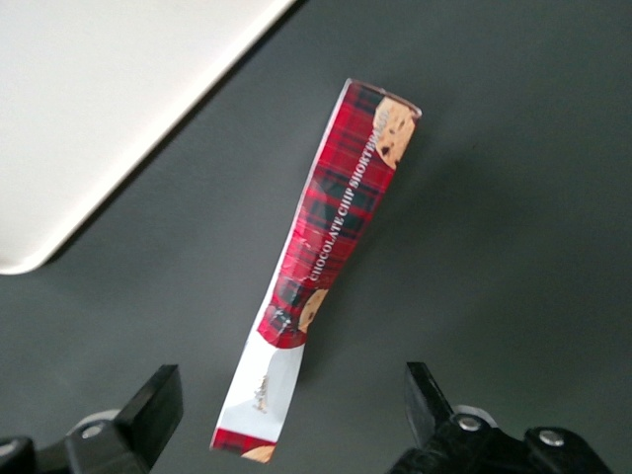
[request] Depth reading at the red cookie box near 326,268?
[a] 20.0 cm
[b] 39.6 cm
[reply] [a]
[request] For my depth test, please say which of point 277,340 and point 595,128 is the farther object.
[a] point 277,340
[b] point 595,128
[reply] [b]
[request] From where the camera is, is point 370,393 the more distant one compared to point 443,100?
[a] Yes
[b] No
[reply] [a]
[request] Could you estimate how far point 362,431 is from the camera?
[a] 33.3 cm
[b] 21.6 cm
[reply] [a]
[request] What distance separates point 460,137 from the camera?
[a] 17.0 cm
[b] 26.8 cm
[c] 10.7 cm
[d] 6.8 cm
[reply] [b]
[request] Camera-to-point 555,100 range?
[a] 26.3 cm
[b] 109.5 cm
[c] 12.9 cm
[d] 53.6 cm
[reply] [a]
